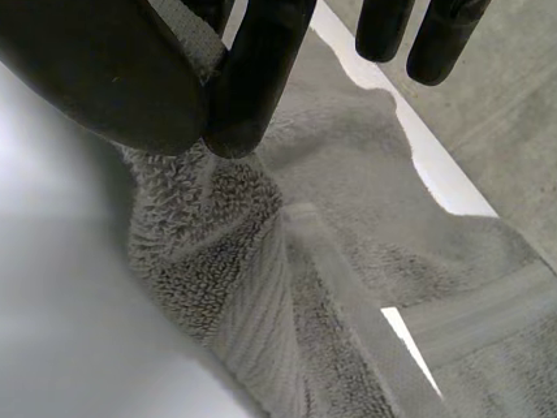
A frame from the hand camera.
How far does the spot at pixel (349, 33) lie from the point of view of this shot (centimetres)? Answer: 77.4 centimetres
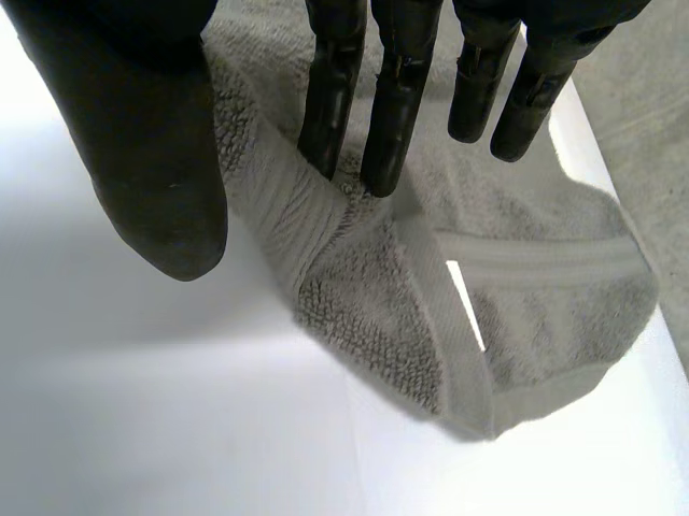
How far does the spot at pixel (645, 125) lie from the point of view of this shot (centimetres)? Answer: 55.7 centimetres
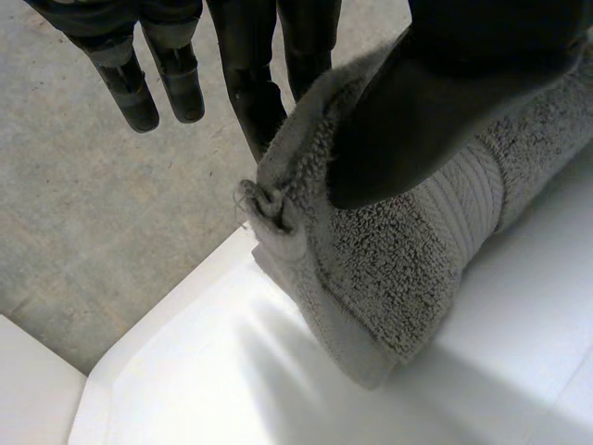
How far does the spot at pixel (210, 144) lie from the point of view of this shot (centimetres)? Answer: 60.5 centimetres
